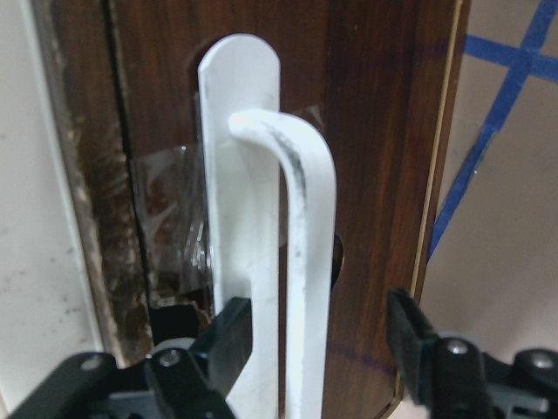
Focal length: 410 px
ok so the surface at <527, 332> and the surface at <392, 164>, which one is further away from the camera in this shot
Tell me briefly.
Probably the surface at <527, 332>.
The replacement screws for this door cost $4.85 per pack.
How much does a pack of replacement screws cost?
$4.85 per pack
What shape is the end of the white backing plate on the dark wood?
The end of the plate is rounded.
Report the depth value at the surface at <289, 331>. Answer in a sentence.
It's 12.9 cm away.
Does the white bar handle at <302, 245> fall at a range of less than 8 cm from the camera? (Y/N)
N.
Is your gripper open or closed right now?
It is open.
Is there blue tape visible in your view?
Yes, there is.
